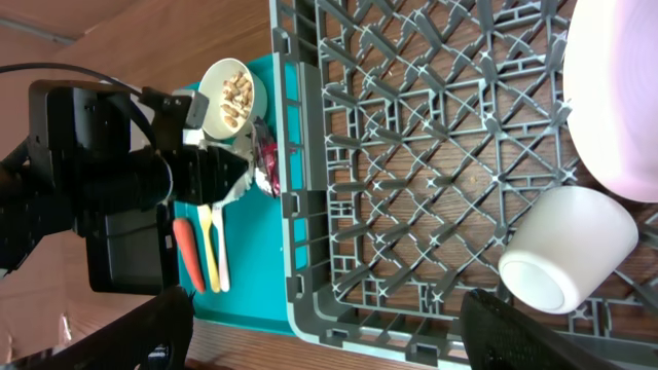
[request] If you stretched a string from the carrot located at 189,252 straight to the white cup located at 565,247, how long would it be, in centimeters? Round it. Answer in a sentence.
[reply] Measured point to point, the carrot located at 189,252 and the white cup located at 565,247 are 54 centimeters apart.
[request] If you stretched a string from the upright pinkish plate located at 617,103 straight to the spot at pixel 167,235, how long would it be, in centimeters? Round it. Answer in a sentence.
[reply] Measured point to point, the upright pinkish plate located at 617,103 and the spot at pixel 167,235 are 65 centimeters apart.
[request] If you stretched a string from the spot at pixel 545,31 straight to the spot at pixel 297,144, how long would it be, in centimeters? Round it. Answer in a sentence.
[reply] Measured point to point, the spot at pixel 545,31 and the spot at pixel 297,144 are 28 centimeters apart.
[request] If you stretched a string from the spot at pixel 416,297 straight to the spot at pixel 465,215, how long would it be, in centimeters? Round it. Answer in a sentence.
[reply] Measured point to point, the spot at pixel 416,297 and the spot at pixel 465,215 are 11 centimeters apart.
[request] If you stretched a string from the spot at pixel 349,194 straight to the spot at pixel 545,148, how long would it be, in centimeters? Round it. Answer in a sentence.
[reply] Measured point to point, the spot at pixel 349,194 and the spot at pixel 545,148 are 22 centimeters apart.
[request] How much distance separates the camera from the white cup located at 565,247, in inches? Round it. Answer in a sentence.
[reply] Relative to the camera, the white cup located at 565,247 sits at a depth of 9 inches.
